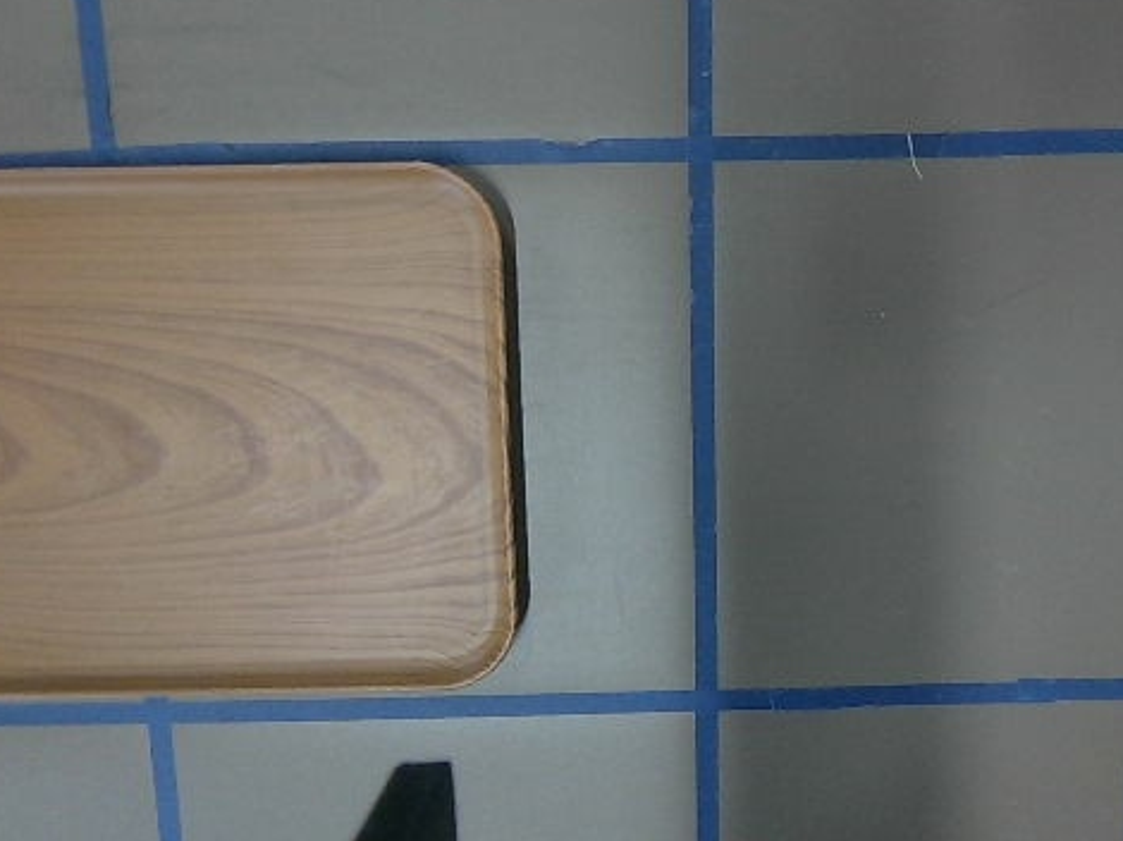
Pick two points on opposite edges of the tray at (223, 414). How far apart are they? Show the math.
True size ~ 22.6 cm
Edge pixels: (217, 167), (224, 690)
Size in pixels = sqrt((224 - 217)**2 + (690 - 167)**2) = 523 px
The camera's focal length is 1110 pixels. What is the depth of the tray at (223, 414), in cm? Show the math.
Distance from the camera = focal length * true size / size in pixels = 1110 * 22.6 / 523 = 48.0 cm
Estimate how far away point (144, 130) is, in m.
0.448
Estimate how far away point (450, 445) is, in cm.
46.9
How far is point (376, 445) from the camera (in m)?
0.469
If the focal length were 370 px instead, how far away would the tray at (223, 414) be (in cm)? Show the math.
Distance from the camera = focal length * true size / size in pixels = 370 * 22.6 / 523 = 16.0 cm
